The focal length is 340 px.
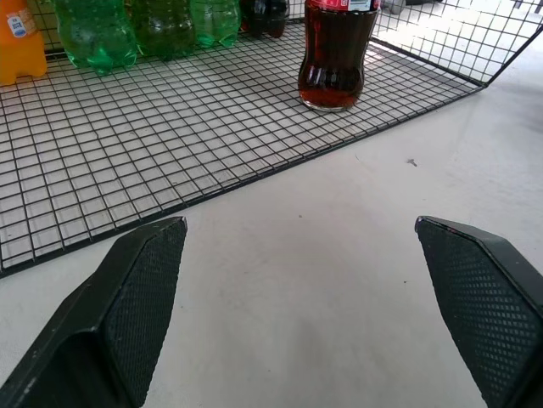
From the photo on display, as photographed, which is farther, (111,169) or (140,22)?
(140,22)

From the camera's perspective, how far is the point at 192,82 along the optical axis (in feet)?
1.082

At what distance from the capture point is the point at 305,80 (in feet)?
0.954

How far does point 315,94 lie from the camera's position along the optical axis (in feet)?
0.947

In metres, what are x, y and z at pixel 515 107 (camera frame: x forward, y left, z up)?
(0.321, -0.237, 0.095)

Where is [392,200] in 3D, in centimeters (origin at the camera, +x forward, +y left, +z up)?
(21.4, -7.7, 0.3)

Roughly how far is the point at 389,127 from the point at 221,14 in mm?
231

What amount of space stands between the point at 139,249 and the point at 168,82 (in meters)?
0.296

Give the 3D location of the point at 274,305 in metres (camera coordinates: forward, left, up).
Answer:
(0.156, -0.001, -0.047)

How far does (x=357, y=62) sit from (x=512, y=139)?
5.71 inches

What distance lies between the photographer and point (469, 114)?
308mm

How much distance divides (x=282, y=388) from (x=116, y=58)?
0.328 meters

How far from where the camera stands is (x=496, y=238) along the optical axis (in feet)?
0.249

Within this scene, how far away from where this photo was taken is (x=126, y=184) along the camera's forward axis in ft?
0.695

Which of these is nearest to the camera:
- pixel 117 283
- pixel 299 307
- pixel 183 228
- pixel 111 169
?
pixel 117 283

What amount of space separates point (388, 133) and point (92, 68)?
11.36 inches

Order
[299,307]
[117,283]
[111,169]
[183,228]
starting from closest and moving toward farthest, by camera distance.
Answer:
1. [117,283]
2. [183,228]
3. [299,307]
4. [111,169]

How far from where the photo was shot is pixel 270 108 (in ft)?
0.974

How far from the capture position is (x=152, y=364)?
0.242 ft

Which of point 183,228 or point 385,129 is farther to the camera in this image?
point 385,129

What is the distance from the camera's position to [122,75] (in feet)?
1.094

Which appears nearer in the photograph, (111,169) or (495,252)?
(495,252)

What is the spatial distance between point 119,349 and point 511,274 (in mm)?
76
